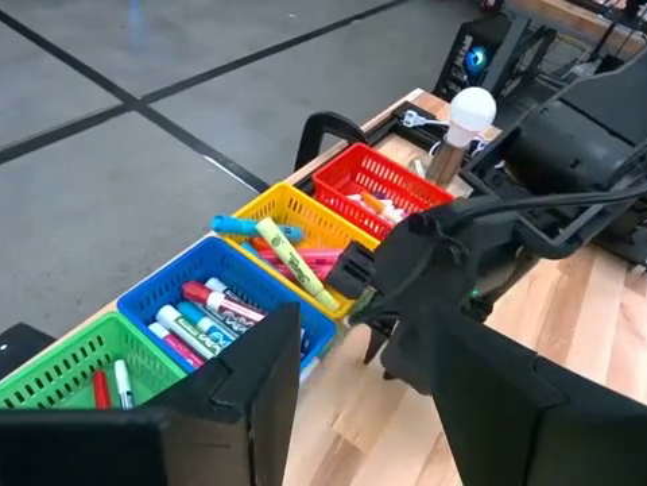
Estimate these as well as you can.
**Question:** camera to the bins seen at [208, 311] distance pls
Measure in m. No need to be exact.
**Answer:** Roughly 0.4 metres

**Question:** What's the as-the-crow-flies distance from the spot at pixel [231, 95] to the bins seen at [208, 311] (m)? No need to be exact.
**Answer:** Roughly 2.1 metres

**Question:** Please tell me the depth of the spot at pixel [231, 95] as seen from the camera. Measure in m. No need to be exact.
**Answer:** Roughly 2.3 metres

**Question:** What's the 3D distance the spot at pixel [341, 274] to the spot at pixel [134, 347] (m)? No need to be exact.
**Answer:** Roughly 0.2 metres

